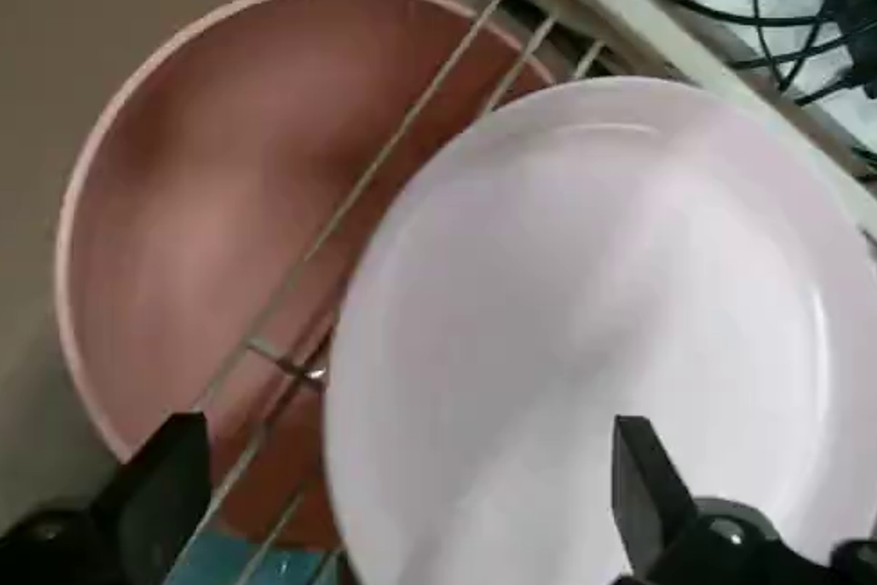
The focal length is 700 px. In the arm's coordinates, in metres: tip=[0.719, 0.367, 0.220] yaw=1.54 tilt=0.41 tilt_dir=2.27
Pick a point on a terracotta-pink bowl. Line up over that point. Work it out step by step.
Terracotta-pink bowl: at (215, 173)
Where the gripper would land: (382, 404)
Error right in the picture ≈ -0.052 m
Error up in the picture ≈ 0.082 m
Picture right, in the arm's axes = (cos(yaw), sin(yaw)) = (cos(1.54), sin(1.54)) = (0.031, 1.000)
Picture up, in the arm's axes = (-sin(yaw), cos(yaw)) = (-1.000, 0.031)
Move = error right × picture right + error up × picture up = -0.052 × (0.031, 1.000) + 0.082 × (-1.000, 0.031) = (-0.084, -0.049) m
Goal = tip + move = (0.719, 0.367) + (-0.084, -0.049) = (0.635, 0.318) m
Length of the move = √((-0.084)² + (-0.049)²) = 0.097 m
Lined up already (within 0.02 m)? 0.097 ≥ 0.02, so no
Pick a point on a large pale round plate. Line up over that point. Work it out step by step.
Large pale round plate: at (611, 351)
Where the gripper would land: (382, 404)
Error right in the picture ≈ 0.074 m
Error up in the picture ≈ 0.012 m
Picture right, in the arm's axes = (cos(yaw), sin(yaw)) = (cos(1.54), sin(1.54)) = (0.031, 1.000)
Picture up, in the arm's axes = (-sin(yaw), cos(yaw)) = (-1.000, 0.031)
Move = error right × picture right + error up × picture up = 0.074 × (0.031, 1.000) + 0.012 × (-1.000, 0.031) = (-0.010, 0.074) m
Goal = tip + move = (0.719, 0.367) + (-0.010, 0.074) = (0.709, 0.441) m
Length of the move = √((-0.010)² + 0.074²) = 0.075 m
Lined up already (within 0.02 m)? 0.075 ≥ 0.02, so no
